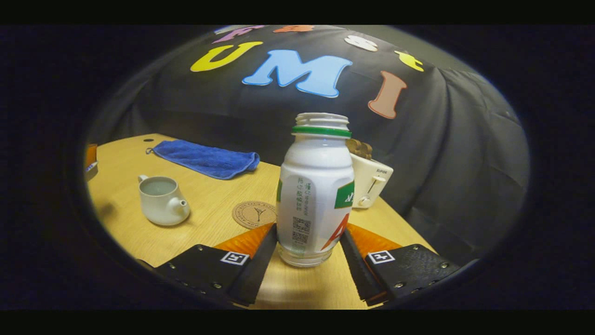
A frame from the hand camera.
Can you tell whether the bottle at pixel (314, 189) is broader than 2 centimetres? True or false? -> true
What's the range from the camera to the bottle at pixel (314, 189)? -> 8.9 centimetres, roughly.
